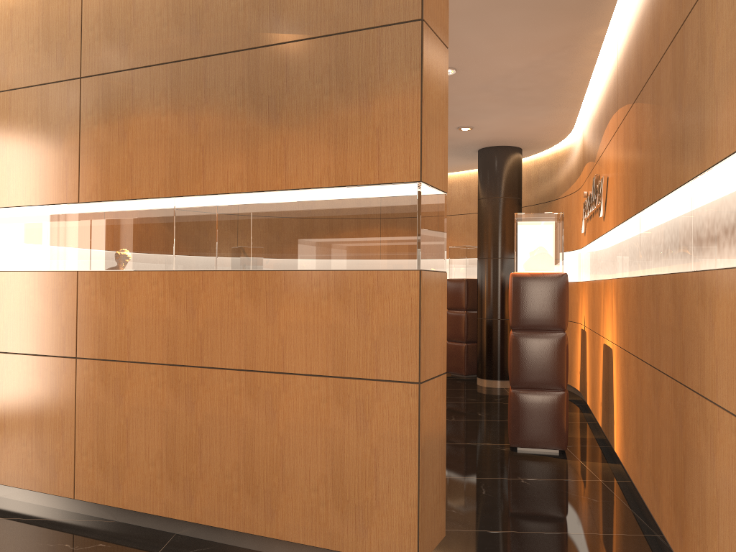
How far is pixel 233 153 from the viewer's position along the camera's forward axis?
10.9ft

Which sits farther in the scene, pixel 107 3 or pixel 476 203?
pixel 476 203

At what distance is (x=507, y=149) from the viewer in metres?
8.73

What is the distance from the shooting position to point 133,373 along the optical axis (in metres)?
3.59

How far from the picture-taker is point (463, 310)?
31.6ft

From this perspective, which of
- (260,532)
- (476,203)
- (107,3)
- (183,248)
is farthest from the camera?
(476,203)

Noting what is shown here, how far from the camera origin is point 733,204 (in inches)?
88.8

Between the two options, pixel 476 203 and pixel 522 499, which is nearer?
pixel 522 499

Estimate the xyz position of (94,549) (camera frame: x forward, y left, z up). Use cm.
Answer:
(329, 141, -141)

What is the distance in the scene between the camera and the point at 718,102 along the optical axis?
2.42 m

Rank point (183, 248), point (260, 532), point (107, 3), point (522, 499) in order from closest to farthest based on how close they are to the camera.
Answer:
point (260, 532) < point (183, 248) < point (107, 3) < point (522, 499)

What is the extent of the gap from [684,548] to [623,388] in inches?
70.8

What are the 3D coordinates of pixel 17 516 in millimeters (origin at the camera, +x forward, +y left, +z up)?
(3751, 2062, -1415)

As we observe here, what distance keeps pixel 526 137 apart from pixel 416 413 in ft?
20.2

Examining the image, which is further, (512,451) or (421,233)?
(512,451)

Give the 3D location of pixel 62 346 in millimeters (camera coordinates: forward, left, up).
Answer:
(3814, 1826, -424)

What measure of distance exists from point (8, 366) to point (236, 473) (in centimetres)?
178

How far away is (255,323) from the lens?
10.7 ft

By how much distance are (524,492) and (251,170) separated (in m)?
2.76

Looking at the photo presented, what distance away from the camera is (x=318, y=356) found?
10.2ft

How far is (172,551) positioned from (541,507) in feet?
7.22

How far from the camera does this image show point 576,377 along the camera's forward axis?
8026 millimetres

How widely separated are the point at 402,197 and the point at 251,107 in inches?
38.4
